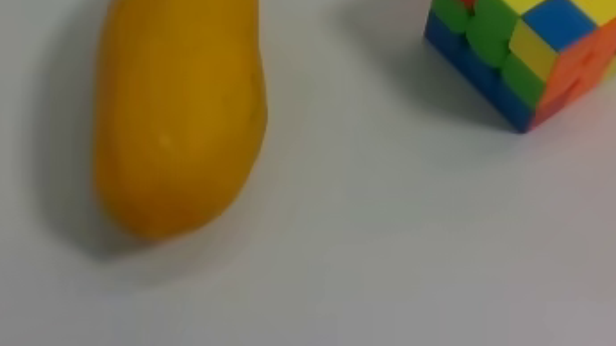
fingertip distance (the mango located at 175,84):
16.6 cm.
